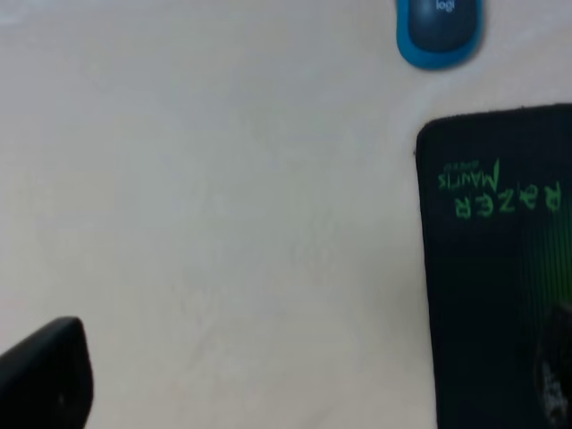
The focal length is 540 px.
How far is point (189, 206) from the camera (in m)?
0.379
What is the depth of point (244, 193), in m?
0.378
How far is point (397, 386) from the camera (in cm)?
38.7
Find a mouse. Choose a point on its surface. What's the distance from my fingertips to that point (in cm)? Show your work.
Where the fingertips would meet: at (305, 349), depth ≈ 12.4 cm
Mouse: at (440, 31), depth ≈ 33.6 cm
Ahead = object depth - fingertip depth = 33.6 - 12.4 = 21.2 cm
Right of the fingertips ≈ 8.8 cm
Down from the fingertips ≈ -14.5 cm
Straight-line distance = √(ahead² + right² + down²) = √(21.2² + 8.8² + (-14.5)²) = 27.2 cm
